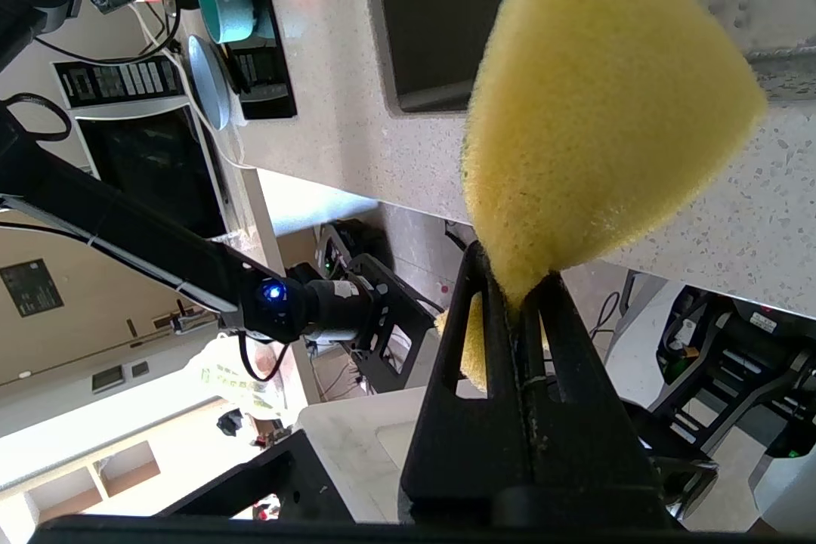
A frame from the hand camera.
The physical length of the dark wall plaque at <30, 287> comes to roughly 29.9 cm.
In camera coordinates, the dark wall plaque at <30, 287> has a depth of 273.2 cm.
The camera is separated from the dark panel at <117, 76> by 114.5 cm.
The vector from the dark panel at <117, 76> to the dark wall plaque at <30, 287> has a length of 233.8 cm.
